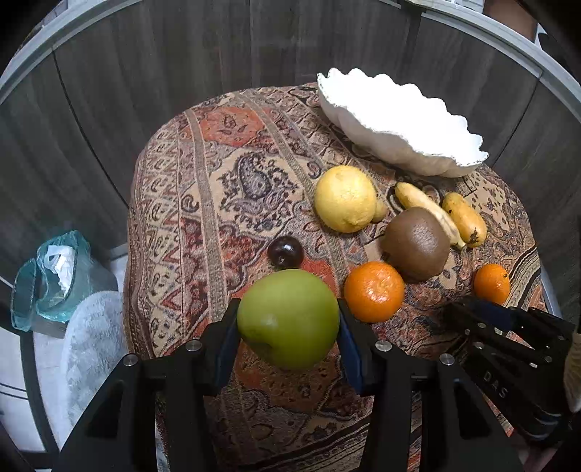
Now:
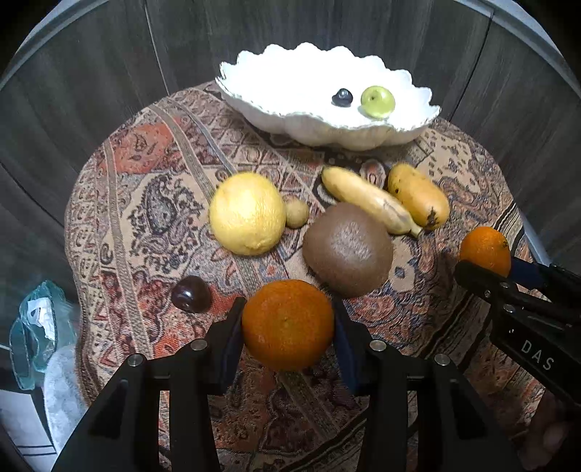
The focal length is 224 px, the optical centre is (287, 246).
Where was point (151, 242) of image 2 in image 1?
[244, 203]
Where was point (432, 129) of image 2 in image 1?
[477, 171]
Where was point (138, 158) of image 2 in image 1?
[228, 133]
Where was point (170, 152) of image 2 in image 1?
[262, 136]
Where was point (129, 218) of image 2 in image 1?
[220, 179]
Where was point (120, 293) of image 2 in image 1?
[201, 240]
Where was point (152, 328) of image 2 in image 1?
[233, 278]
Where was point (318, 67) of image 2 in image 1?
[393, 97]
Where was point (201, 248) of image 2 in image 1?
[294, 219]
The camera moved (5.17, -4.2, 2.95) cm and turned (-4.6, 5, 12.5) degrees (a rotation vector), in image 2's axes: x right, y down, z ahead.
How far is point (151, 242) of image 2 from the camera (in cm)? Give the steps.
Same point in image 1: (244, 203)
Lens distortion: too large to triangulate
Depth by eye ≈ 17.3 cm
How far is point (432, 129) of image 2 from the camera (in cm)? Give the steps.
Same point in image 1: (477, 171)
Lens distortion: too large to triangulate
Depth by eye ≈ 26.9 cm
